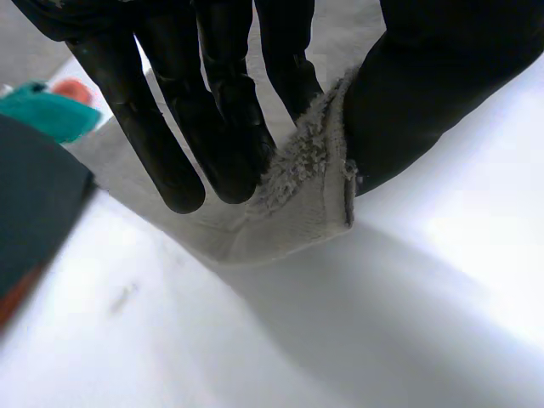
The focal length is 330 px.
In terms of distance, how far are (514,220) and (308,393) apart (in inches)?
5.53

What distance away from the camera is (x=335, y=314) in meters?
0.184

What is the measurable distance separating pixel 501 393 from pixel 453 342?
0.026 meters

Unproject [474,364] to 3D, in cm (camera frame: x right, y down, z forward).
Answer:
(9.3, 7.3, 15.3)

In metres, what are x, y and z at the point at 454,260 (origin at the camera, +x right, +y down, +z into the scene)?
(0.096, 0.028, 0.175)

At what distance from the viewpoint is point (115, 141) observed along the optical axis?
1.156 feet

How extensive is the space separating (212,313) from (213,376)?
37 mm

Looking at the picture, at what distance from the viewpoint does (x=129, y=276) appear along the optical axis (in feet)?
0.848

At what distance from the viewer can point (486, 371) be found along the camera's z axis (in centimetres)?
15.0

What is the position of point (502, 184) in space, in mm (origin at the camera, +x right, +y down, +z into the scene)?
(128, -12, 184)

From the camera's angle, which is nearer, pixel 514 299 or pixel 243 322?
pixel 514 299

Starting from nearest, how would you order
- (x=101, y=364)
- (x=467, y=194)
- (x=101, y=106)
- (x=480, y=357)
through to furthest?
(x=480, y=357)
(x=467, y=194)
(x=101, y=364)
(x=101, y=106)

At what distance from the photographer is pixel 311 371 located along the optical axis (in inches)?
6.88

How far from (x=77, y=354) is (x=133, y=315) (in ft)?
0.167

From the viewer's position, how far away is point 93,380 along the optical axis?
0.226 metres

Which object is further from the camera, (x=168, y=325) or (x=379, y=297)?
(x=168, y=325)

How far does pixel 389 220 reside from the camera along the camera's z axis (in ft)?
0.648

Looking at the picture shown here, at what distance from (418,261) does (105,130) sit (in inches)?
13.48

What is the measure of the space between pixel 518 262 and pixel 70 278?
12.51 inches

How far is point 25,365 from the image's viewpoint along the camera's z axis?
0.254 meters

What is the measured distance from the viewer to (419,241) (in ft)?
0.610

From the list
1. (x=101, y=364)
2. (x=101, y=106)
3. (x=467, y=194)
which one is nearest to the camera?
(x=467, y=194)

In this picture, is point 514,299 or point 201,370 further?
point 201,370
